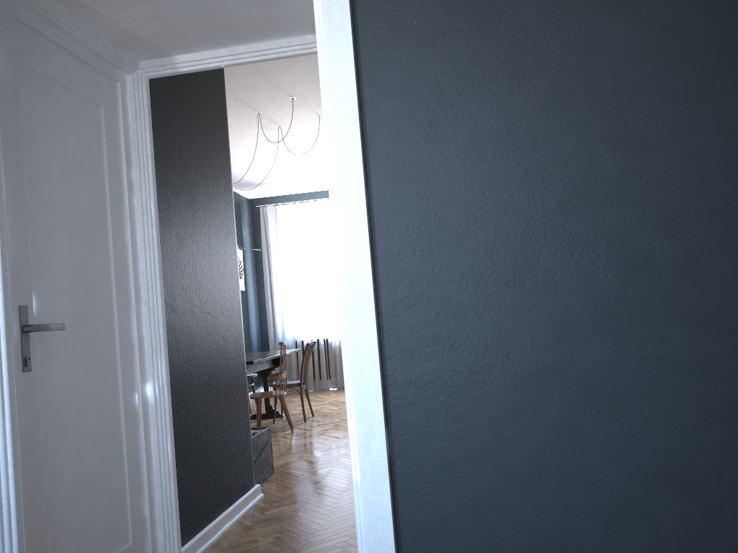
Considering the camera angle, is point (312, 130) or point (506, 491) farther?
point (312, 130)

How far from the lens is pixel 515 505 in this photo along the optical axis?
1.58 meters

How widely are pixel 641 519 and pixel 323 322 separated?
26.1 ft

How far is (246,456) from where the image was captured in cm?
377

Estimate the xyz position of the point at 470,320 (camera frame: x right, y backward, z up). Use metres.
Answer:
(0.26, -1.61, -0.09)

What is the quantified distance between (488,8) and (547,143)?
38cm

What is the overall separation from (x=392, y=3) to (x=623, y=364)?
1089 mm

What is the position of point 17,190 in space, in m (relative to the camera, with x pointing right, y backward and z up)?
(-1.13, -2.05, 0.31)

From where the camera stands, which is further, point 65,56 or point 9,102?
point 65,56

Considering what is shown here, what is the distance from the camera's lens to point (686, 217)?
5.05 feet

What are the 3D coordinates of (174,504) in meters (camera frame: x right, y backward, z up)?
(-0.83, -2.72, -0.93)

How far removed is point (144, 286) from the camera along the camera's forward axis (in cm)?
273

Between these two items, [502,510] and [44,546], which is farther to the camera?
[44,546]

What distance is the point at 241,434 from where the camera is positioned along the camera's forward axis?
3.71 metres

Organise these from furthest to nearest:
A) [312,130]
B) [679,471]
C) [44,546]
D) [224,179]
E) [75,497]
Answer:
[312,130] > [224,179] > [75,497] > [44,546] > [679,471]

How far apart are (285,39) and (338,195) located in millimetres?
1331

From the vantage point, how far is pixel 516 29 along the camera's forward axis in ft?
5.30

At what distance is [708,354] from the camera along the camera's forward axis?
1.52 meters

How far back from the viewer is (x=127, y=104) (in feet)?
9.06

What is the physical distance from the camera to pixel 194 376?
3171mm

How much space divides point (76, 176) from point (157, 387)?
924 millimetres

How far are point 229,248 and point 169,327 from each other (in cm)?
95

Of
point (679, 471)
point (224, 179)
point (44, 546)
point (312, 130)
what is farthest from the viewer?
point (312, 130)
